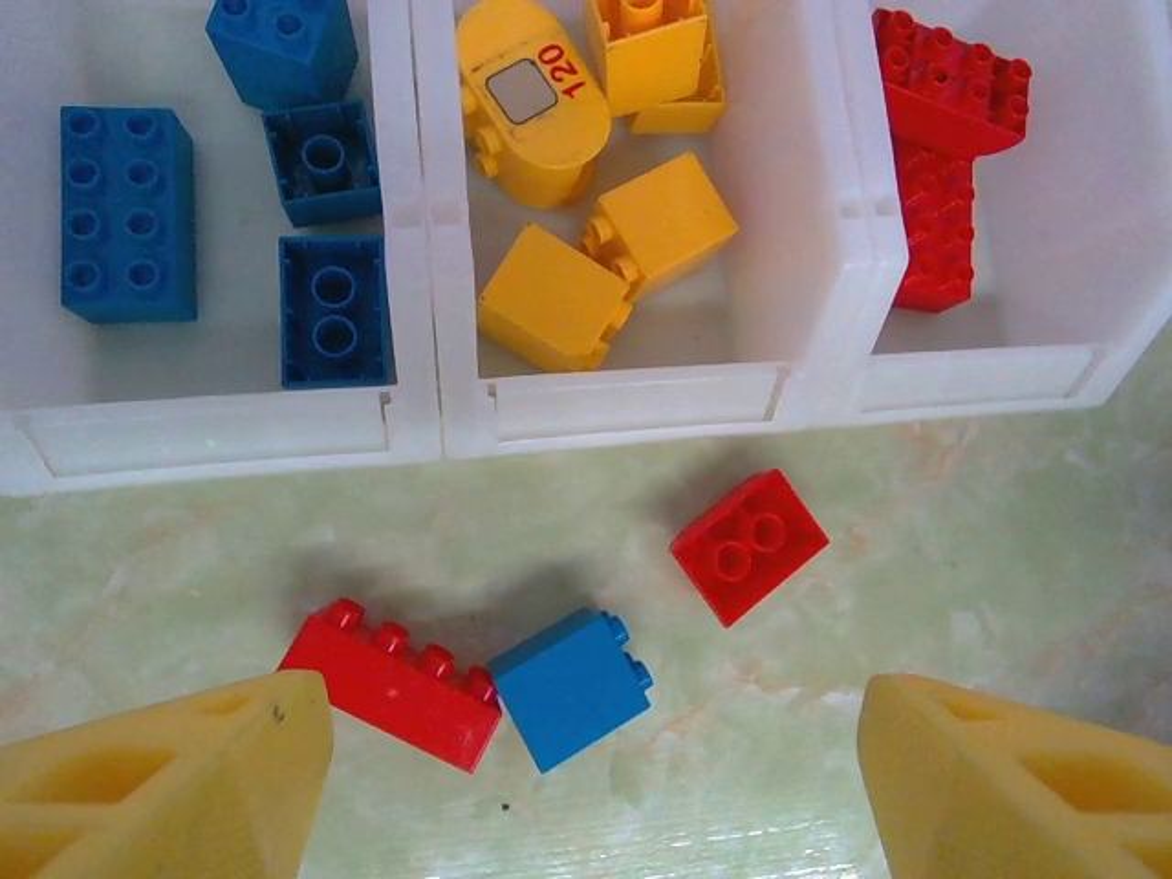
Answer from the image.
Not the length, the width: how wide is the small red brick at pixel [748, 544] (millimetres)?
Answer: 46 millimetres
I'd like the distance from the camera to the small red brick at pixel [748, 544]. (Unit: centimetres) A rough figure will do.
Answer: 24 centimetres
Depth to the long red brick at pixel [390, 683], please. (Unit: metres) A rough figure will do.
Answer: 0.21 metres
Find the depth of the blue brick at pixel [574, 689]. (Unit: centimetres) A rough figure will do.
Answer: 22 centimetres
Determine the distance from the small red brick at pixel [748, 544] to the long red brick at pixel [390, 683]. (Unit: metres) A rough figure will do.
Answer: 0.12 metres
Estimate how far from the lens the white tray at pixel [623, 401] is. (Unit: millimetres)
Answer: 220 millimetres
